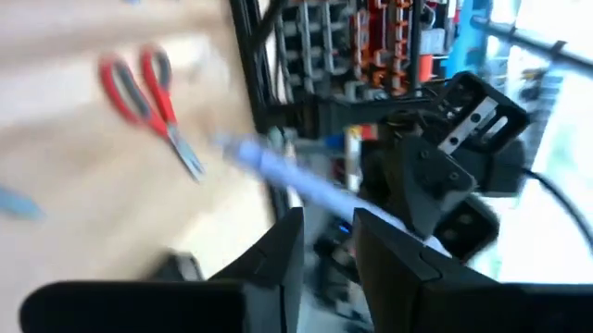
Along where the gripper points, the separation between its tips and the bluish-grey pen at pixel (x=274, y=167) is 2.5 cm.
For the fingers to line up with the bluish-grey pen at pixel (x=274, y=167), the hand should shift 2.1 cm left.
